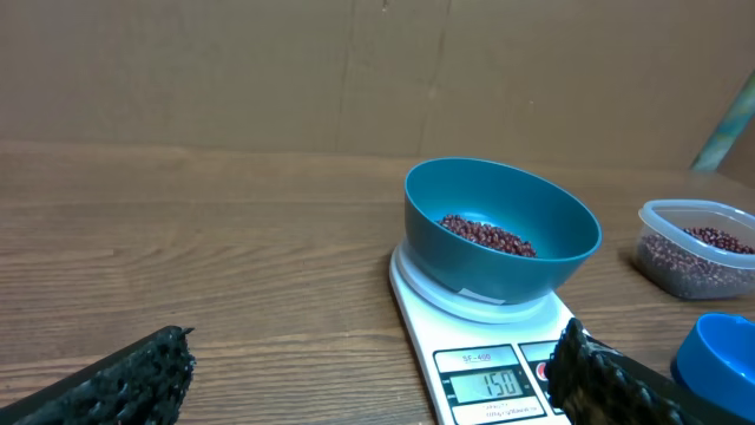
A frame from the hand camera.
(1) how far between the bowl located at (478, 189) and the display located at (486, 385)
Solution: approximately 205 millimetres
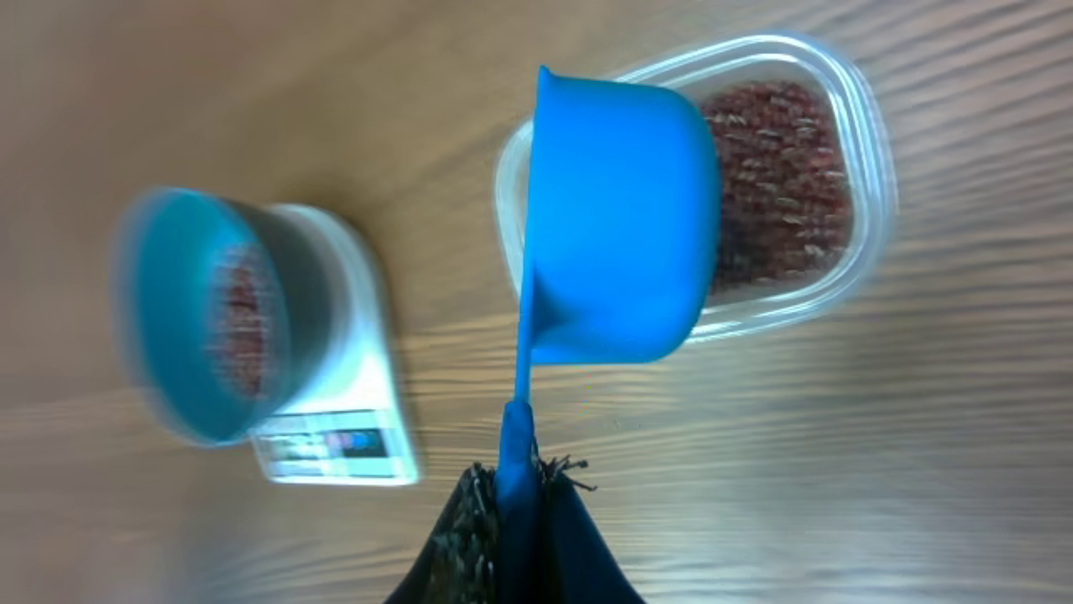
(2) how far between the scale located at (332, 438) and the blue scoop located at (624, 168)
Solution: approximately 365 millimetres
